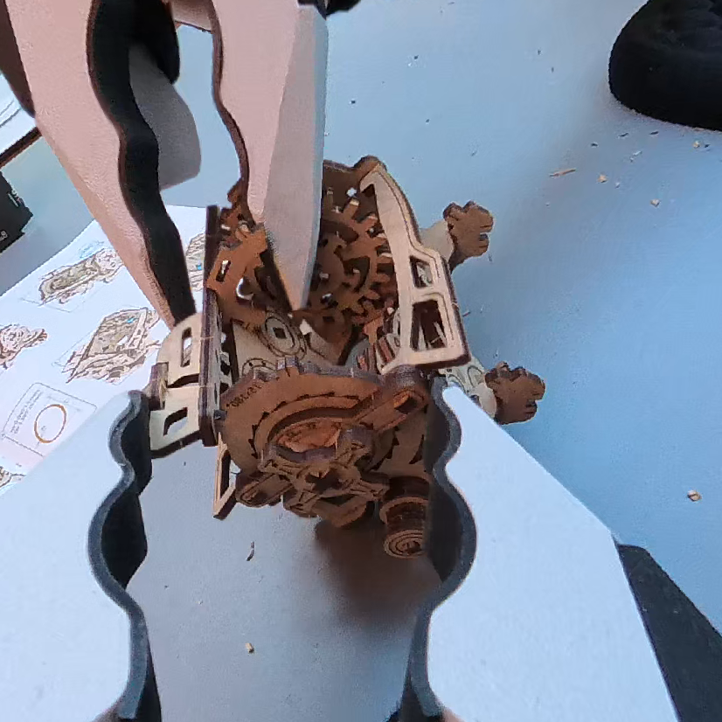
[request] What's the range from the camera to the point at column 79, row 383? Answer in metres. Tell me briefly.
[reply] It's 0.268 meters away.
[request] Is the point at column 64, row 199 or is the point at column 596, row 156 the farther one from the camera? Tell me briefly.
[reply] It's the point at column 64, row 199.
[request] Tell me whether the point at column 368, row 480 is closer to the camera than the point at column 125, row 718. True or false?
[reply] False
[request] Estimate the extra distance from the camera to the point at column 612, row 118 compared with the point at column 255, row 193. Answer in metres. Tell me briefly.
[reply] It's 0.126 meters farther away.
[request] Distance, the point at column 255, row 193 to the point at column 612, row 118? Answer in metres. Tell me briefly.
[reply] That's roughly 0.179 meters.
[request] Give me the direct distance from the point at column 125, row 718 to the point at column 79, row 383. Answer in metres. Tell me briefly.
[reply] Straight line: 0.222 meters.
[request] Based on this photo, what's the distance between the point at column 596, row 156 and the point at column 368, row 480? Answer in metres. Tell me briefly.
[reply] My estimate is 0.179 meters.
